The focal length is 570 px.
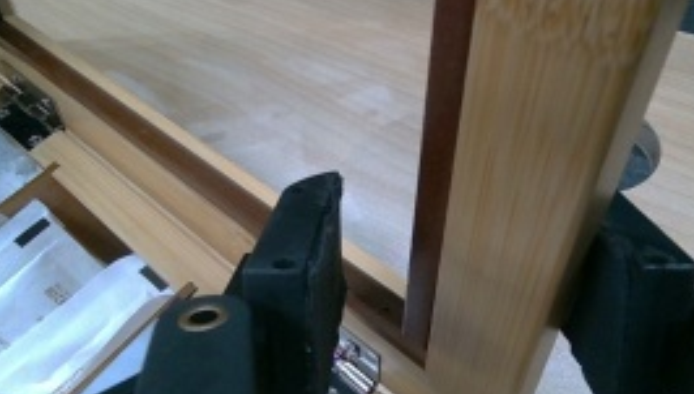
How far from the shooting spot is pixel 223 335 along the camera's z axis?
0.066 meters

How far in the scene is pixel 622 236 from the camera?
0.071 metres

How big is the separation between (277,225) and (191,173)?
0.073 metres

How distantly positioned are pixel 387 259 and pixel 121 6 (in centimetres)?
25.7

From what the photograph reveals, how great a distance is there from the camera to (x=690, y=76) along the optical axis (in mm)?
243

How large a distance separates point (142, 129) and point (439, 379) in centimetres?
10.9

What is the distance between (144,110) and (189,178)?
0.029m

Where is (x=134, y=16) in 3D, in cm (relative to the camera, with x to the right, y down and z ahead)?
(-12.9, -11.1, 35.5)

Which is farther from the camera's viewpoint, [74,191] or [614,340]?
[74,191]

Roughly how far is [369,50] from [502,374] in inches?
9.48

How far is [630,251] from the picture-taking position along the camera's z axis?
0.067m

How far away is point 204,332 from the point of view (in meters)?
0.067

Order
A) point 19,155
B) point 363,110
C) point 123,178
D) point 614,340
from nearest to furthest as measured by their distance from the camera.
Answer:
point 614,340 → point 123,178 → point 19,155 → point 363,110

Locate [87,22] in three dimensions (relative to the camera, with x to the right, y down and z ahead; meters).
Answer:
(-0.159, -0.109, 0.361)

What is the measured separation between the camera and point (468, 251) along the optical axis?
2.78 inches

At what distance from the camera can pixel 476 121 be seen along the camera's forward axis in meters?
0.061

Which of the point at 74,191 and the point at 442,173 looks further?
the point at 74,191

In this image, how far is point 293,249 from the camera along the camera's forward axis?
76 mm

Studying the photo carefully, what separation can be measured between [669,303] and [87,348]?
163mm

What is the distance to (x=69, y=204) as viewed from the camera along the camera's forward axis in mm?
182

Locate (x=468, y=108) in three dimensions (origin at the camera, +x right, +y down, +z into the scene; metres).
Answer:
(0.013, -0.010, 0.061)

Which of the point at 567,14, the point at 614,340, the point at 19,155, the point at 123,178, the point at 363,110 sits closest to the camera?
the point at 567,14

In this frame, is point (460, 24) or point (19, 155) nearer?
point (460, 24)
